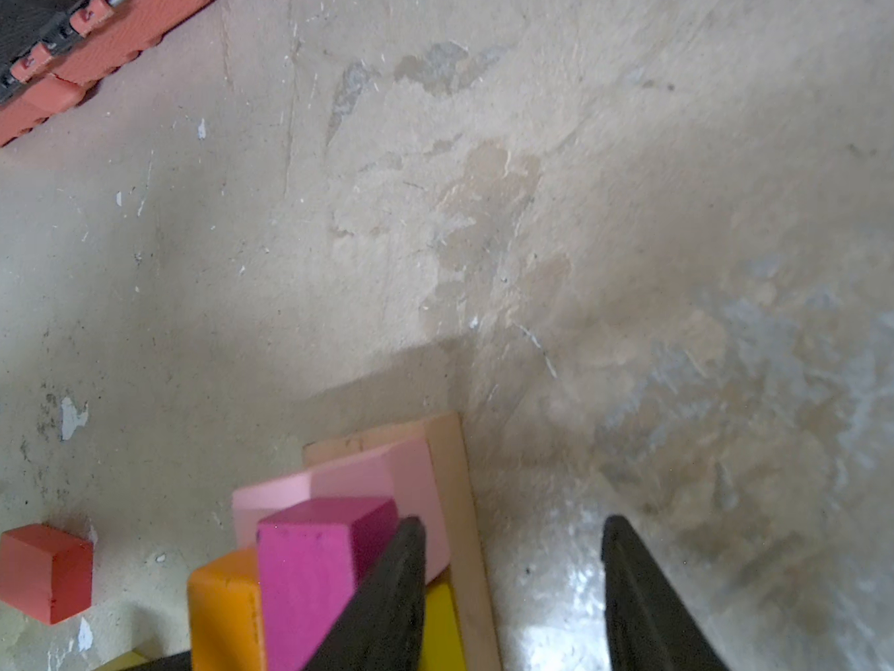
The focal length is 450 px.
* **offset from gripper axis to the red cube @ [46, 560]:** left: 21.2 centimeters and down: 10.9 centimeters
